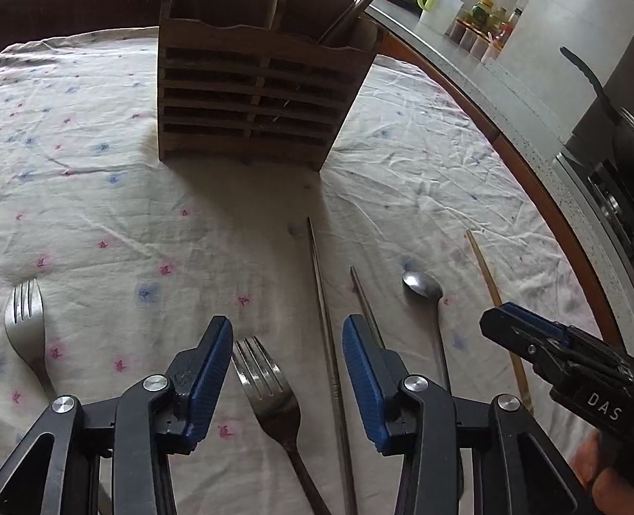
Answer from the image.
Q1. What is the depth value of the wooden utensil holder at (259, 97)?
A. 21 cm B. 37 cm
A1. A

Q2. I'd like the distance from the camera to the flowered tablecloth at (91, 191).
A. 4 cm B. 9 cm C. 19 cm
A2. C

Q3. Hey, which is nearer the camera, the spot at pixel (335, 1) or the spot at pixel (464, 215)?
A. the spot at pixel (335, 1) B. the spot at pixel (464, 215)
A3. A

